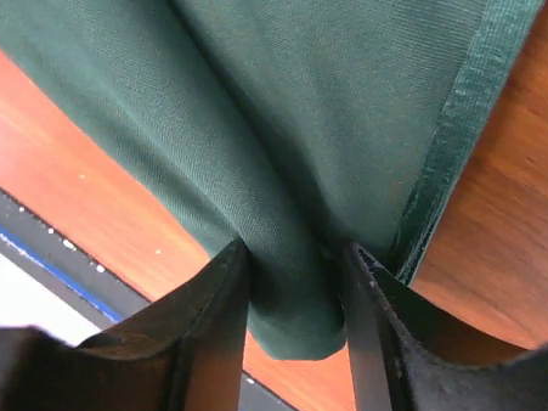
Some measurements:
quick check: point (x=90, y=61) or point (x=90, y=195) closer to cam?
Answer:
Point (x=90, y=61).
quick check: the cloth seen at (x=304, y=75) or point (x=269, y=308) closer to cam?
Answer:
The cloth seen at (x=304, y=75).
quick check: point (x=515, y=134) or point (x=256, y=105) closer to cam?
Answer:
Point (x=515, y=134).
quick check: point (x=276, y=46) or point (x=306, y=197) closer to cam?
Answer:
Point (x=276, y=46).
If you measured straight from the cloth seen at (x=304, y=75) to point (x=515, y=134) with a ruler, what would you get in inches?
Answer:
1.8 inches.
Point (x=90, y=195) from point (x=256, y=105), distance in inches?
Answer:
5.5 inches.
